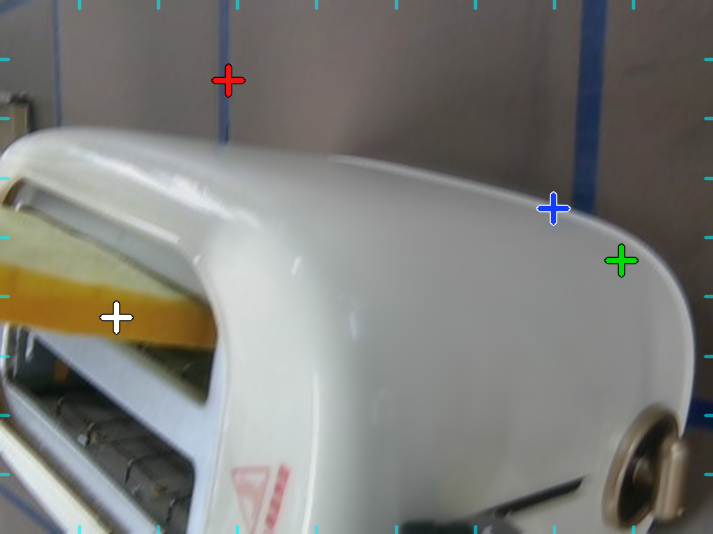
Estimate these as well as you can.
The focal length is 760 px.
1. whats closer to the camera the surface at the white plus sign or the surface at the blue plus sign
the surface at the white plus sign
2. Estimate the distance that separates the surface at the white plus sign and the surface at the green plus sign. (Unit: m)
0.15 metres
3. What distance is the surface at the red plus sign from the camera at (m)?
0.46 metres
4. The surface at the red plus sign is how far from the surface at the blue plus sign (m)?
0.25 metres
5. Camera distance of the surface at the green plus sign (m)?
0.23 metres
